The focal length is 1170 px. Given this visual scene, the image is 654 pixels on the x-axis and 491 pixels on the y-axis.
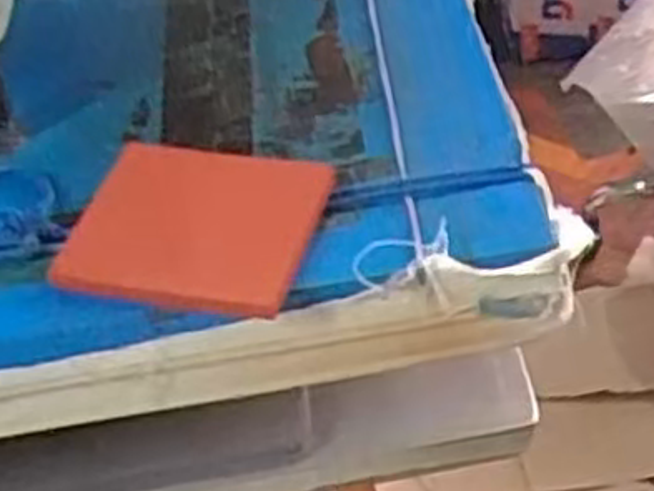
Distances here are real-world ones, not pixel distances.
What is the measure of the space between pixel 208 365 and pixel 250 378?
1.8 centimetres

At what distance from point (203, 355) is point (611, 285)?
1.487m

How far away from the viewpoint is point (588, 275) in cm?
187.3

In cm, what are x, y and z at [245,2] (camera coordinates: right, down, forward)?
(-4.3, -12.7, 61.4)

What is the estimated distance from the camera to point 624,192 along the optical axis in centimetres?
192.6

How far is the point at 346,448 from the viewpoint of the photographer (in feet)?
1.820

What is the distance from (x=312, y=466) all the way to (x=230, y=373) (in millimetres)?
112

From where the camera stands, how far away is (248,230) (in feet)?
1.504

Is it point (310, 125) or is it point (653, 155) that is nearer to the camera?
point (310, 125)

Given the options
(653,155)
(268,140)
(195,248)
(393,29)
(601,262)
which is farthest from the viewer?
(601,262)

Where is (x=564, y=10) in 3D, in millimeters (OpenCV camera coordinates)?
(504, -498, 2427)

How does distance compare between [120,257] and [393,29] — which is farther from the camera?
[393,29]

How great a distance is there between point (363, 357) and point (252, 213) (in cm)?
7.2

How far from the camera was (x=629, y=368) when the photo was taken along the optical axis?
67.92 inches

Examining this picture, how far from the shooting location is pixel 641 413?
1.668 m

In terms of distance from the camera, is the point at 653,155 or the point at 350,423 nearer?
the point at 350,423

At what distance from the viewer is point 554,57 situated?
2506 millimetres

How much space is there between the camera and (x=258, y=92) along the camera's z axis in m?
0.547

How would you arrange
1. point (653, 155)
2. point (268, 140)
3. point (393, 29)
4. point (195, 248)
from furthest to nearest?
point (653, 155) > point (393, 29) > point (268, 140) > point (195, 248)

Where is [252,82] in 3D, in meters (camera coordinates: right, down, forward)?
(-0.035, -0.077, 0.554)

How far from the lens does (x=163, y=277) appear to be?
445 mm

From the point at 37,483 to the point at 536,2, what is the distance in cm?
204.9

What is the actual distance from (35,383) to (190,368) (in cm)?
5.7
